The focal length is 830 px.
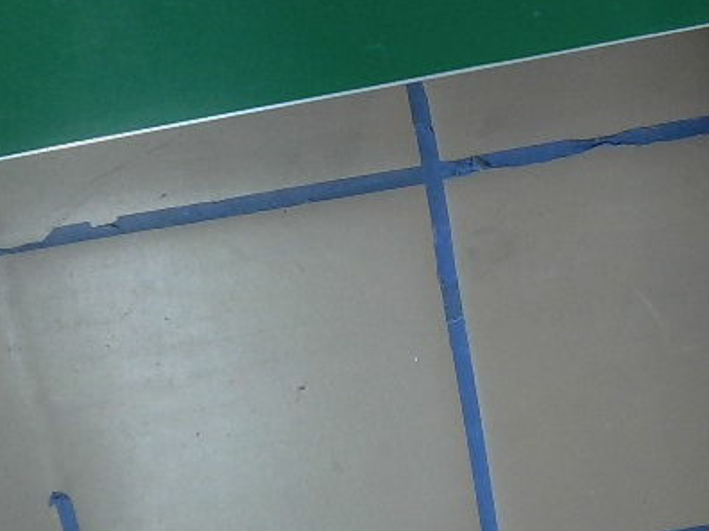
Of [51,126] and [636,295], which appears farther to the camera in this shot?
[636,295]

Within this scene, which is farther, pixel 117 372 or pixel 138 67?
pixel 117 372

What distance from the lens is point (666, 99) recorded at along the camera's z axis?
432mm

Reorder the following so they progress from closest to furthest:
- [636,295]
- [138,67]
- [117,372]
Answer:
[138,67] → [636,295] → [117,372]

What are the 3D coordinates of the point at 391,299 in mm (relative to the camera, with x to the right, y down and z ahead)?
(21, 19, 468)

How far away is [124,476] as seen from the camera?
503 millimetres

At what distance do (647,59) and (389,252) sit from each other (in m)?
0.173

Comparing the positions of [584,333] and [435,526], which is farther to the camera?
[435,526]

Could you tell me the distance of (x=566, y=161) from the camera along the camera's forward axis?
17.46 inches

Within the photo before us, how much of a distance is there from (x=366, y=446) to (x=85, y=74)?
252 millimetres

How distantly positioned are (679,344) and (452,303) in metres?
0.132

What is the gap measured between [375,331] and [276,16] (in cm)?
18.4

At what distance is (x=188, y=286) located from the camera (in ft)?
1.560

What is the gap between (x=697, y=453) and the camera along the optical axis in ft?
1.551

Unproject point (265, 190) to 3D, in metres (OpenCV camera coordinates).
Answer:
(-0.048, -0.041, 0.460)

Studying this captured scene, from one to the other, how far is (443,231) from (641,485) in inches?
7.58

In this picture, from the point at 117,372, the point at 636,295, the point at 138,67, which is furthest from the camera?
the point at 117,372

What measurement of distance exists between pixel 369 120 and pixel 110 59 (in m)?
0.135

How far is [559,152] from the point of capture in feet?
1.452

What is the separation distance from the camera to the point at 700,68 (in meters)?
0.427

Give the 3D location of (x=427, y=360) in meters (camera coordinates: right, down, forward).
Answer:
(0.041, 0.054, 0.474)

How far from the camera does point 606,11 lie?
1.173 feet

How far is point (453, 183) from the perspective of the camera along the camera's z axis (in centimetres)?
45.1
